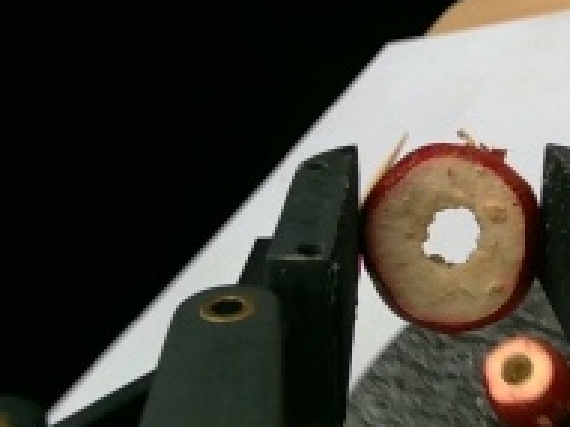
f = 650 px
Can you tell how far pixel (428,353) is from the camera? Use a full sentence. Pixel (428,353) is at a depth of 10.2 inches.
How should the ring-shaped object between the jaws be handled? It should be held with gentle, even pressure so that it is not crushed.
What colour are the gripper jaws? The gripper jaws are black.
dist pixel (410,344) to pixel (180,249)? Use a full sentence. In the real scene, pixel (410,344) and pixel (180,249) are separated by 44.2 inches, point to point.
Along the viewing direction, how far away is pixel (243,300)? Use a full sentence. Along the camera's viewing axis, pixel (243,300) is 2.9 inches out.
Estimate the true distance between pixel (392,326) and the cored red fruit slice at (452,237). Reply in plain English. Straight-line distance, pixel (392,326) to the cored red fruit slice at (452,237): 2.3 inches.
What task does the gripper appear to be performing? Grasping a round object
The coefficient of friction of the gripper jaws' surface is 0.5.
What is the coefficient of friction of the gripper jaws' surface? 0.5
